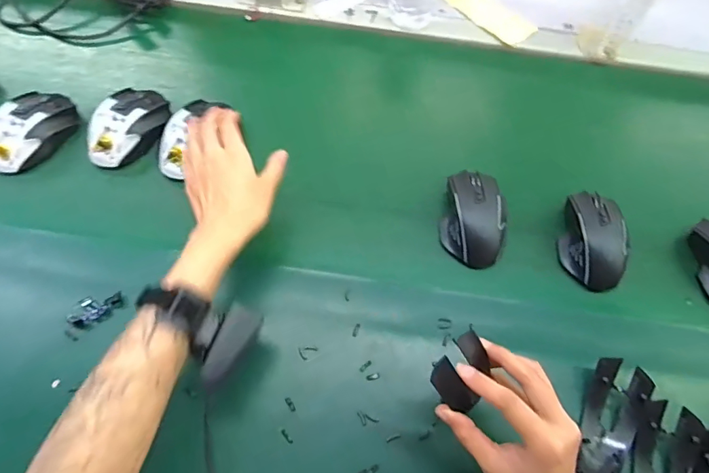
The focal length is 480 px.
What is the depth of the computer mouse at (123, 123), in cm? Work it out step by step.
Opposite edges: (88, 122), (167, 122)
Physical size: about 9.6 cm
Size in the image = 167 - 88 = 79 px
Depth = focal length * physical size / size in the image = 480 * 9.6 / 79 = 58.3 cm
